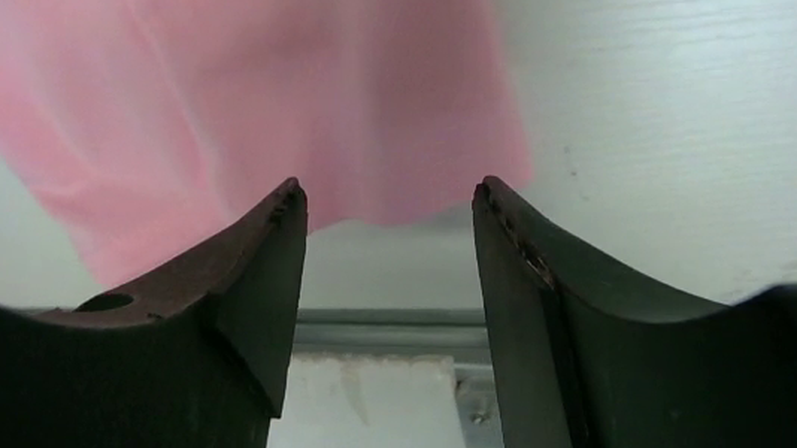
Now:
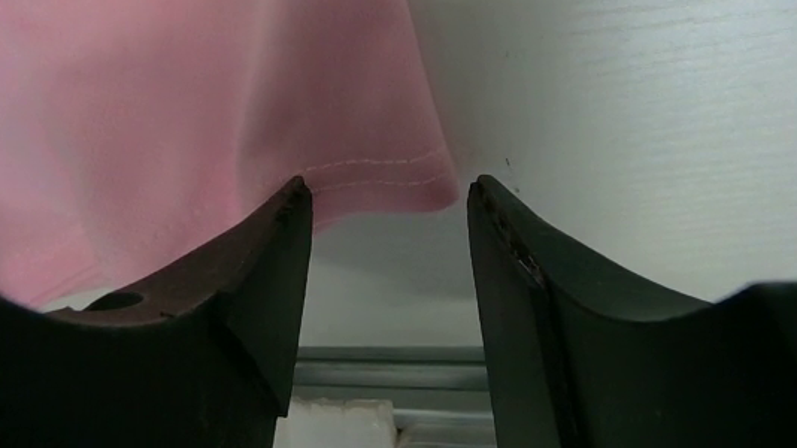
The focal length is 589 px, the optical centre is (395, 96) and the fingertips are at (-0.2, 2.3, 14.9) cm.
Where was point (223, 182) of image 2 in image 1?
[330, 156]
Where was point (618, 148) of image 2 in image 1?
[660, 138]
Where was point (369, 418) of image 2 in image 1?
[433, 371]
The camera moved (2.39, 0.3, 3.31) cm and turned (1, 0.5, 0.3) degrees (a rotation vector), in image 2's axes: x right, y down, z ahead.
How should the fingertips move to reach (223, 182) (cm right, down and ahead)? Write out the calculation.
Same point in image 1: (330, 156)
Lens distortion: small
Without the rotation = (330, 156) rotated by (-1, -0.5, -0.3) degrees = (325, 167)
Parallax in x = 325 − 223 = 102 px
Pixels from centre = 325 − 395 = -70 px
Depth = (focal length × move right − pixels from centre × move ahead) / parallax = (589 × 2.39 − (-70) × 3.31) / 102 = (1407.71 − (-231.7)) / 102 = 1639.41 / 102 = 16.1 cm
Right of the camera = (x − centre x) × depth / focal length = (223 − 395) × 16.1 / 589 = -4.7 cm
Down from the camera = (y − centre y) × depth / focal length = (182 − 96) × 16.1 / 589 = 2.4 cm
From the fingertips = (right, down, depth) − fingertips = (-4.7, 2.4, 16.1) − (-0.2, 2.3, 14.9) = (-4.5, 0.1, 1.2) cm
Between the fingers? maybe
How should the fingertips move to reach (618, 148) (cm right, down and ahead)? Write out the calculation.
Same point in image 1: (660, 138)
Lens distortion: small
Without the rotation = (660, 138) rotated by (-1, -0.5, -0.3) degrees = (654, 147)
Parallax in x = 654 − 618 = 36 px
Pixels from centre = 654 − 395 = 259 px
Depth = (focal length × move right − pixels from centre × move ahead) / parallax = (589 × 2.39 − 259 × 3.31) / 36 = (1407.71 − 857.29) / 36 = 550.42 / 36 = 15.3 cm
Right of the camera = (x − centre x) × depth / focal length = (618 − 395) × 15.3 / 589 = 5.8 cm
Down from the camera = (y − centre y) × depth / focal length = (148 − 96) × 15.3 / 589 = 1.4 cm
From the fingertips = (right, down, depth) − fingertips = (5.8, 1.4, 15.3) − (-0.2, 2.3, 14.9) = (6.0, -0.9, 0.4) cm
Between the fingers? no
